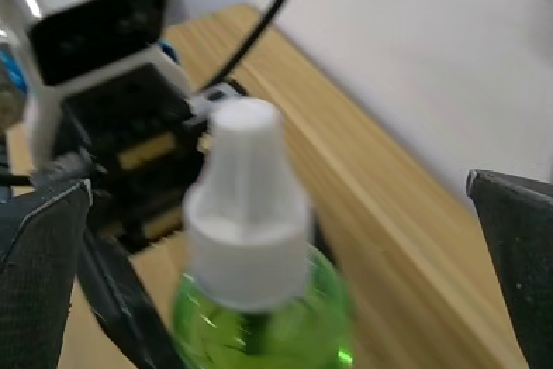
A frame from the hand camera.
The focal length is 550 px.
The width across the white cap works out to 2.5 cm.
The distance between the camera and the green bottle comes out to 11.5 cm.
In camera coordinates, the white cap has a depth of 10.2 cm.
